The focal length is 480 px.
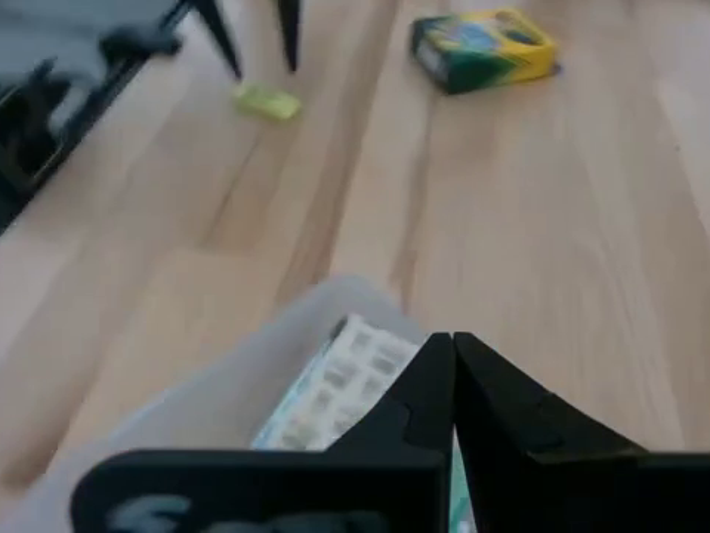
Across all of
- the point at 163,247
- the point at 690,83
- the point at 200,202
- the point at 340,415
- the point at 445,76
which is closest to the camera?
the point at 340,415

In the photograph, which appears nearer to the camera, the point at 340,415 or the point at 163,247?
the point at 340,415

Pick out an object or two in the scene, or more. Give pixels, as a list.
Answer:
- clear plastic box (209, 400)

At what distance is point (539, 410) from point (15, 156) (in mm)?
318

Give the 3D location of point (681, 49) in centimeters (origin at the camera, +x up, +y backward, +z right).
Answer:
(20.7, -42.3, 31.0)

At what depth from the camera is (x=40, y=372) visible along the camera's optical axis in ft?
0.78

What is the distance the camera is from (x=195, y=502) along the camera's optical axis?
3.7 cm

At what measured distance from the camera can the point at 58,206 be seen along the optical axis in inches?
11.77

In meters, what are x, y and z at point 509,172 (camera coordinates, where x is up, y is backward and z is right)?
(0.065, -0.319, 0.106)

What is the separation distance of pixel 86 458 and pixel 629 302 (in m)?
0.28

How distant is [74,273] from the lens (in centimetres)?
27.1

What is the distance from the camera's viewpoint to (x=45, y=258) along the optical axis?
10.90 inches

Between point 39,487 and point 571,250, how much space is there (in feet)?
0.94

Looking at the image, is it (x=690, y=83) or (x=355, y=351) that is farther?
(x=690, y=83)

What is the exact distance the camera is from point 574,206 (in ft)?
0.99

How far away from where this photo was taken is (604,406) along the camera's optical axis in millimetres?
221

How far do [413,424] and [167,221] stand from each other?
262 mm

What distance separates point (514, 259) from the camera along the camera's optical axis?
275mm
